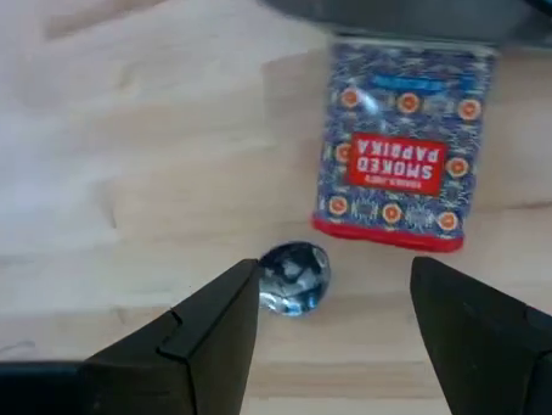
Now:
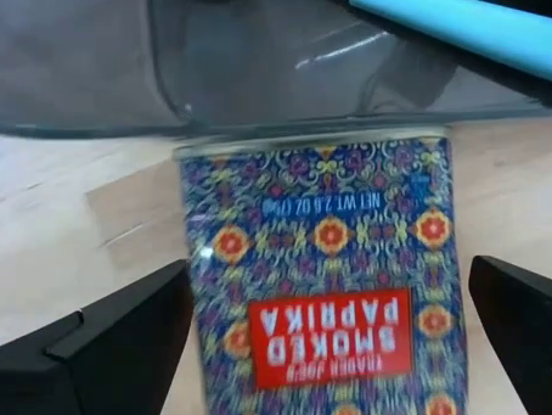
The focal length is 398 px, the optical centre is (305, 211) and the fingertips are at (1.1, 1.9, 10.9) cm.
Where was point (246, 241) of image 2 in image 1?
[359, 97]
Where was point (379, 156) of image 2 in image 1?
[447, 60]
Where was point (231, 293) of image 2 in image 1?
[345, 125]
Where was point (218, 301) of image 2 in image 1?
[337, 128]
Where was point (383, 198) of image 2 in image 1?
[443, 86]
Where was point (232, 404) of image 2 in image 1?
[331, 187]
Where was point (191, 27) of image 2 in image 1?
out of view
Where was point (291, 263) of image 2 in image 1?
[382, 115]
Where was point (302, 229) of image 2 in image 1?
[392, 96]
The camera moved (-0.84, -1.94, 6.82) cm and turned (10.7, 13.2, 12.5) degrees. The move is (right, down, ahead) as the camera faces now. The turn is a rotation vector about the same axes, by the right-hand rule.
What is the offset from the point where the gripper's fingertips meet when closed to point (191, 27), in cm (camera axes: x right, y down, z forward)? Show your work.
In image 1: out of view, so can't triangulate
Depth ≈ 11.5 cm
Right of the camera = (x − centre x) × depth ÷ focal length = (191 − 305) × 11.5 ÷ 398 = -3.3 cm
Down from the camera = (y − centre y) × depth ÷ focal length = (27 − 211) × 11.5 ÷ 398 = -5.3 cm
From the fingertips = (right, down, depth) − fingertips = (-3.3, -5.3, 11.5) − (1.1, 1.9, 10.9) = (-4.4, -7.2, 0.6) cm
If I closed now, would that point be between the fingertips? no
